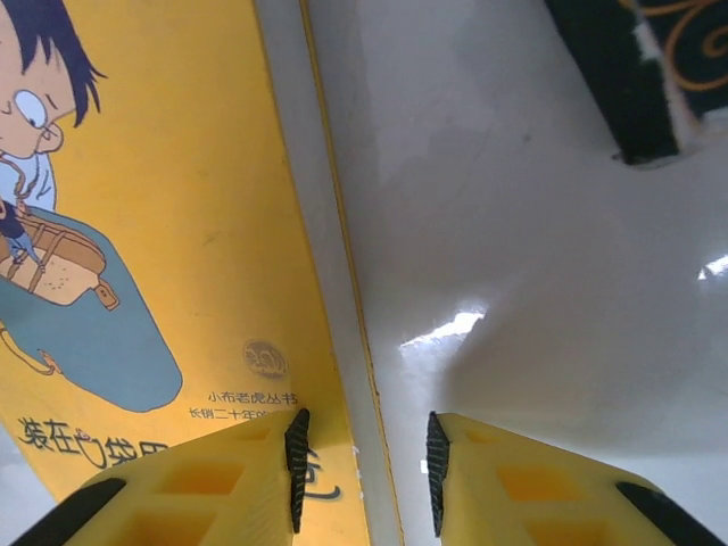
> How far ahead of the fingertips, along the approach axis, is the book at column 148, row 228 in cm?
0.6 centimeters.
> For alignment with the book at column 148, row 228, what lateral step should the arm take in cm?
4.0 centimeters left.
> To line the tool tip up with the book at column 148, row 228, do you move up or down in the image?
Up.
